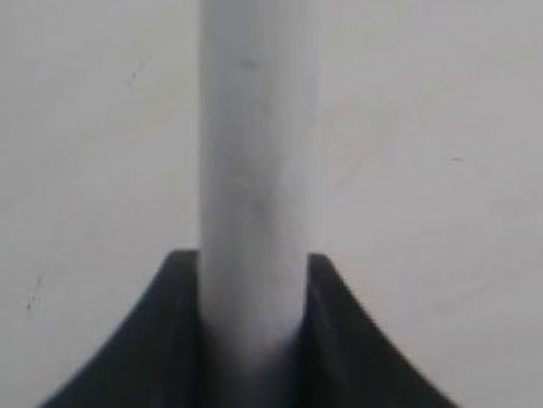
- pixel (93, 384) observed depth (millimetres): 80
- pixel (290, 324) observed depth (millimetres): 92
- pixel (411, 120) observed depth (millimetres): 323
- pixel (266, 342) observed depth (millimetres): 90
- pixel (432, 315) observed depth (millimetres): 342
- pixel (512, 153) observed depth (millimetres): 319
